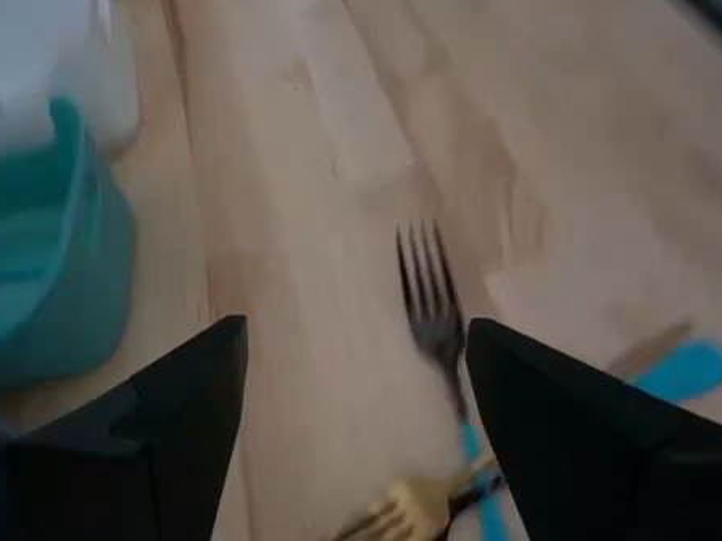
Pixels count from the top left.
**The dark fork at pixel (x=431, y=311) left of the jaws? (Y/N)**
N.

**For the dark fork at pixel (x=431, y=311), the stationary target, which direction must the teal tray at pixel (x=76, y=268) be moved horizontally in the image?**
Right.

